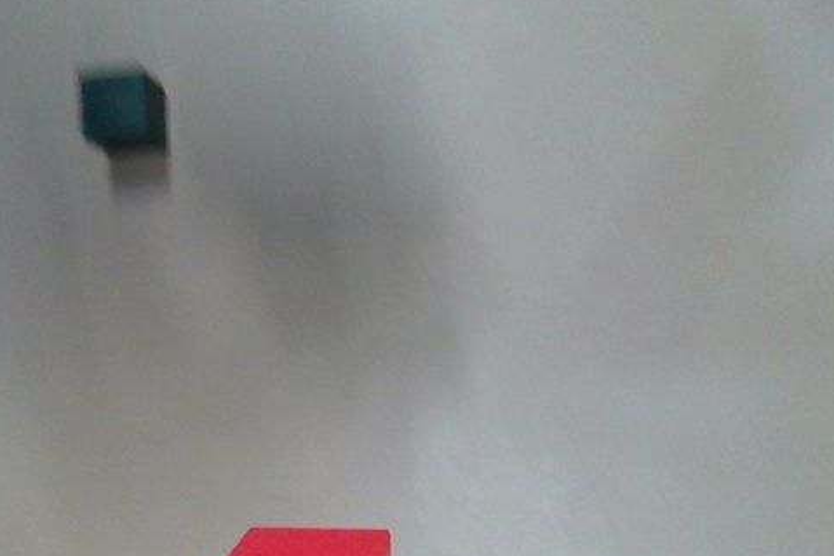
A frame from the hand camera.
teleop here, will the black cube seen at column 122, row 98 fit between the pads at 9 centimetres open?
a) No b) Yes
b
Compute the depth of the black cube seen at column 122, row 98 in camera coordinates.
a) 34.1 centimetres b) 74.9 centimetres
a
